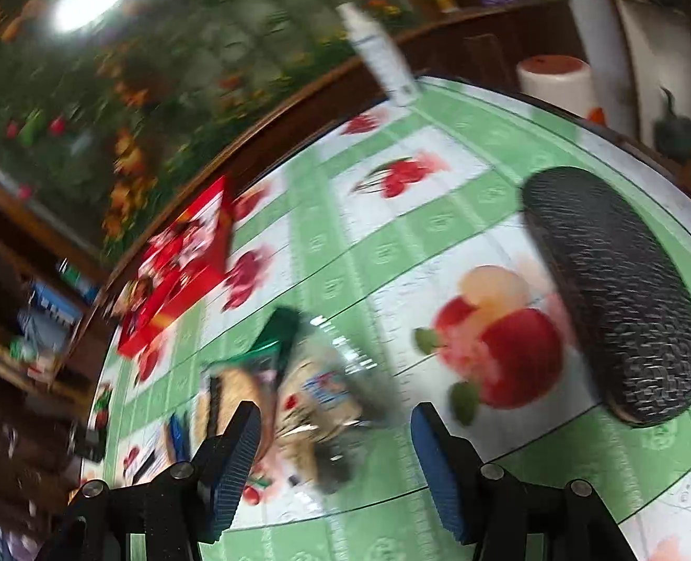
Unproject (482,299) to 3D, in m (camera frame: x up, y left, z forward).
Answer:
(-0.010, -0.082, 0.179)

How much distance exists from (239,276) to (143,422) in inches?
8.78

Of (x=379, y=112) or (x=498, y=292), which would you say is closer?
(x=498, y=292)

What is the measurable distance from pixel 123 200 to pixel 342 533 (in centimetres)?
140.5

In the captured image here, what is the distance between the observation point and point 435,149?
0.30 metres

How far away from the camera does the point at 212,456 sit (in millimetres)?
75

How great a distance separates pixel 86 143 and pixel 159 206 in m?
0.46

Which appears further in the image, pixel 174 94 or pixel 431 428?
pixel 174 94

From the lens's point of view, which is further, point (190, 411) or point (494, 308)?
point (190, 411)

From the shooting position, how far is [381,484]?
0.14m

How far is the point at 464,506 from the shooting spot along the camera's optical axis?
60 mm

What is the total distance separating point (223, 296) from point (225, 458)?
12.07 inches

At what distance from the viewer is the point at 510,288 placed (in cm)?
17.3

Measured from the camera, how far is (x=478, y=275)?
0.625ft

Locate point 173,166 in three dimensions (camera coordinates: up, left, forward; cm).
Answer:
(48.2, 67.6, 110.3)

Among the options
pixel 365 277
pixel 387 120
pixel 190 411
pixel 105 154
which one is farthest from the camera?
pixel 105 154

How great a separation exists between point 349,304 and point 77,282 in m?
1.64

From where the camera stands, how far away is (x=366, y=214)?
0.957ft

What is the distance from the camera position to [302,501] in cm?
15.8

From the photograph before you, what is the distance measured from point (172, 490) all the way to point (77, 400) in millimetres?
2515

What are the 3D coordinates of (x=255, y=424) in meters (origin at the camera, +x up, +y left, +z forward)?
(-0.050, 0.032, 0.101)

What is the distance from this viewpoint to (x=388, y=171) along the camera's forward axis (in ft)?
1.05

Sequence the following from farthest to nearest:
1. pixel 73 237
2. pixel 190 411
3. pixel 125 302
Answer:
pixel 73 237, pixel 125 302, pixel 190 411
